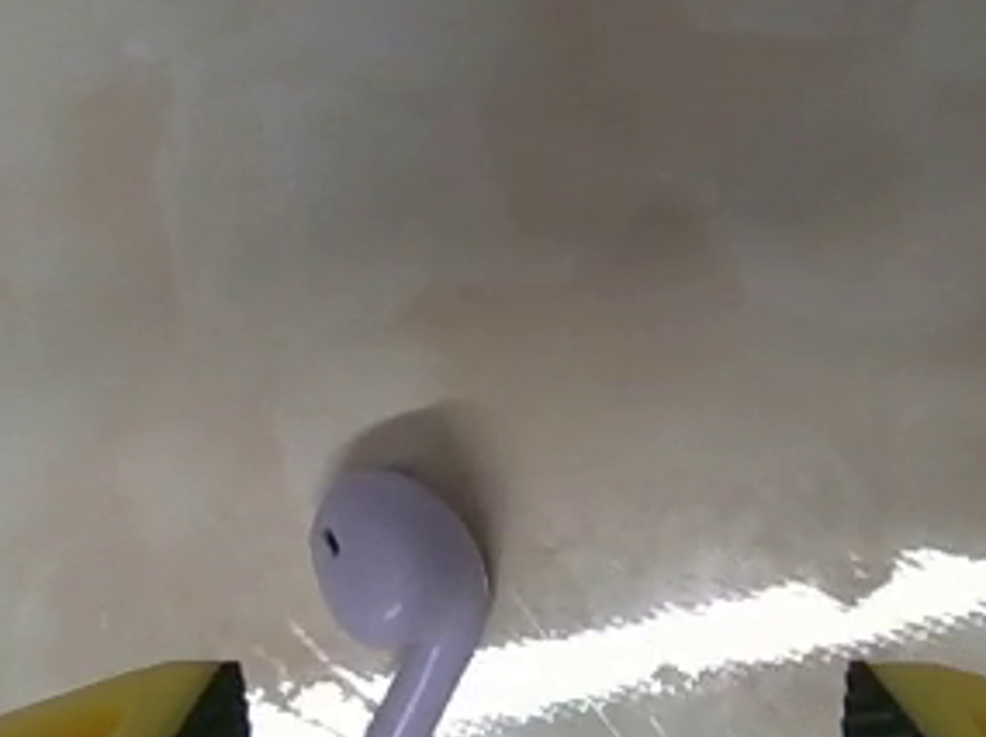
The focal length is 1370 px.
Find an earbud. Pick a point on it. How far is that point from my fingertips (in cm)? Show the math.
Where the fingertips would meet: at (549, 729), depth ≈ 9.3 cm
Earbud: at (406, 579), depth ≈ 12.5 cm
Ahead = object depth - fingertip depth = 12.5 - 9.3 = 3.2 cm
Right of the fingertips ≈ -1.3 cm
Down from the fingertips ≈ -0.2 cm
Total distance = sqrt(ahead^2 + right^2 + down^2) = sqrt(3.2^2 + (-1.3)^2 + (-0.2)^2) = 3.5 cm
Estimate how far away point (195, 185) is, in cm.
12.9
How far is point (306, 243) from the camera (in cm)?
12.8
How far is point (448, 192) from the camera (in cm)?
12.5
